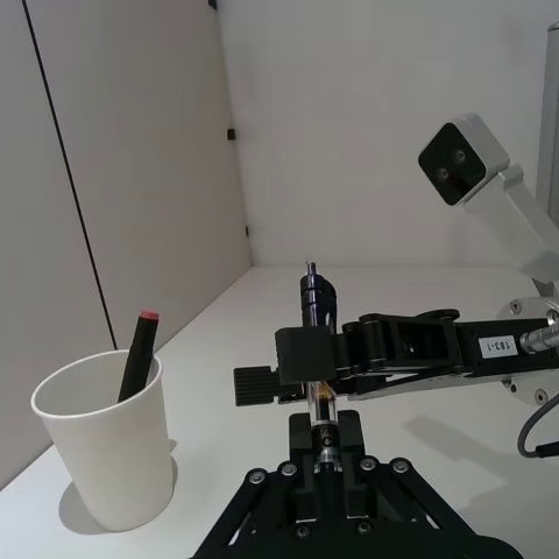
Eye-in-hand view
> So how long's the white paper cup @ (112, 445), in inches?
5.0 inches
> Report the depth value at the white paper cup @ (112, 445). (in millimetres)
298 millimetres
